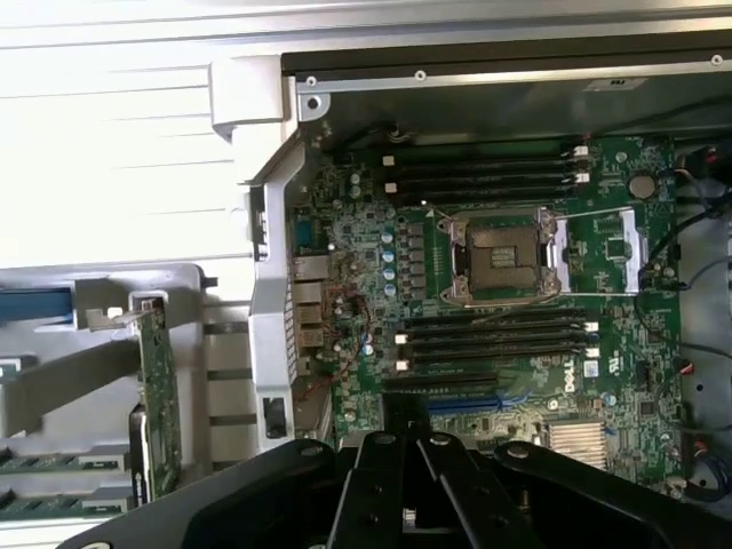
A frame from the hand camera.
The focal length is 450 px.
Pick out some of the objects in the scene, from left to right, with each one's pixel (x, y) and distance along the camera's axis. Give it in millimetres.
1. green motherboard: [52, 512], 359 mm
2. green motherboard: [113, 462], 354 mm
3. green motherboard: [159, 424], 318 mm
4. green motherboard: [496, 284], 361 mm
5. metal CPU socket: [499, 257], 361 mm
6. silver heatsink: [585, 442], 362 mm
7. black cable: [663, 387], 368 mm
8. black cable: [715, 101], 277 mm

